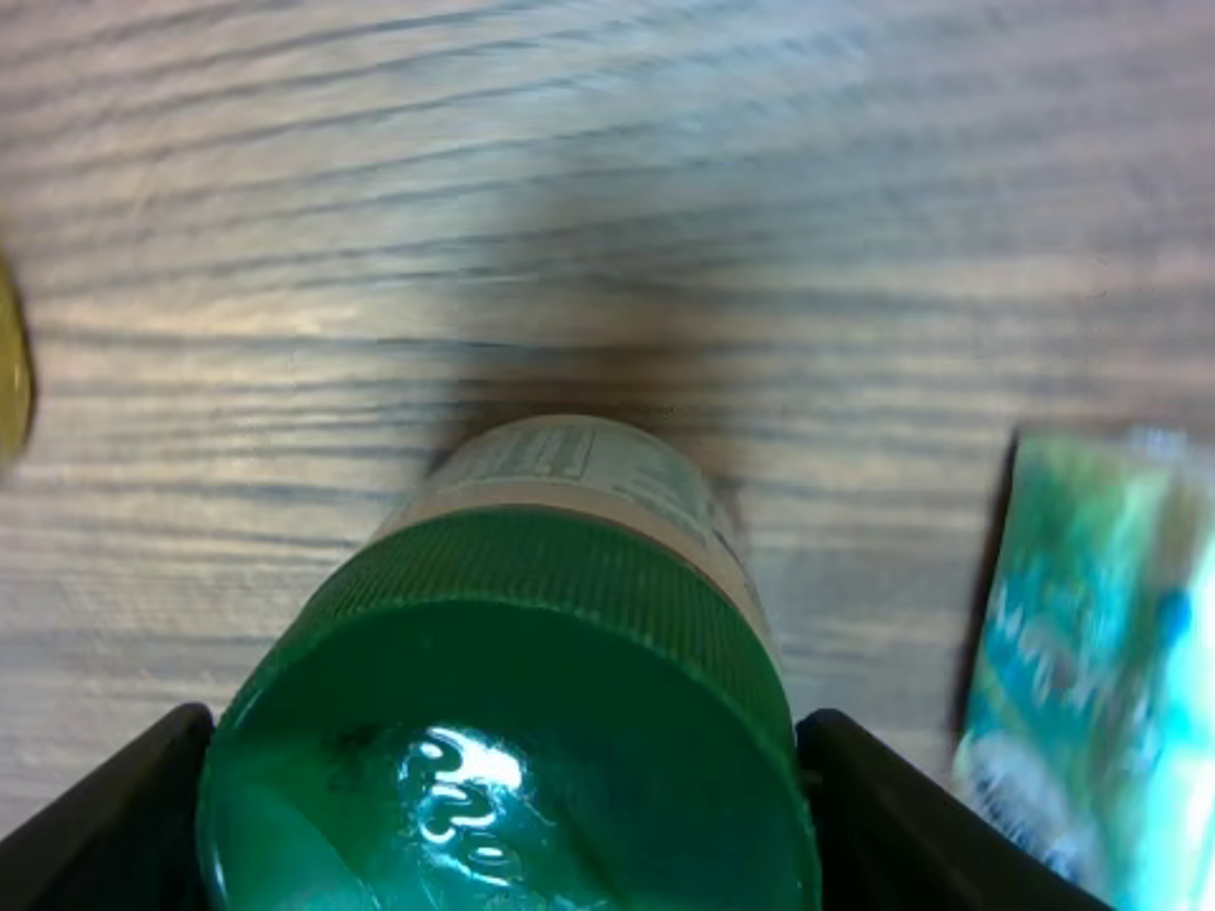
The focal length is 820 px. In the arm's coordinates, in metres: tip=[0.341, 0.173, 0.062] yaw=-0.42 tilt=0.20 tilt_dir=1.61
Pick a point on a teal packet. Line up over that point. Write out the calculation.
Teal packet: at (1155, 750)
Spot straight below the gripper: (530, 753)
Gap right in the picture ≈ 0.083 m
Gap up in the picture ≈ -0.009 m
Picture right, in the arm's axes = (cos(yaw), sin(yaw)) = (cos(-0.42), sin(-0.42)) = (0.913, -0.408)
Picture up, in the arm's axes = (-sin(yaw), cos(yaw)) = (0.408, 0.913)
Move = gap right × picture right + gap up × picture up = 0.083 × (0.913, -0.408) + (-0.009) × (0.408, 0.913) = (0.072, -0.042) m
Goal = tip + move = (0.341, 0.173) + (0.072, -0.042) = (0.413, 0.131) m
Length of the move = √(0.072² + (-0.042)²) = 0.083 m
Lined up before the move (within 0.02 m)? 0.083 ≥ 0.02, so no
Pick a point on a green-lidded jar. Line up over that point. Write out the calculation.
Green-lidded jar: at (502, 745)
Spot straight below the gripper: (530, 753)
Gap right in the picture ≈ -0.001 m
Gap up in the picture ≈ 0.010 m
Picture right, in the arm's axes = (cos(yaw), sin(yaw)) = (cos(-0.42), sin(-0.42)) = (0.913, -0.408)
Picture up, in the arm's axes = (-sin(yaw), cos(yaw)) = (0.408, 0.913)
Move = gap right × picture right + gap up × picture up = -0.001 × (0.913, -0.408) + 0.010 × (0.408, 0.913) = (0.003, 0.010) m
Goal = tip + move = (0.341, 0.173) + (0.003, 0.010) = (0.344, 0.183) m
Length of the move = √(0.003² + 0.010²) = 0.010 m
Lined up before the move (within 0.02 m)? 0.010 < 0.02, so yes
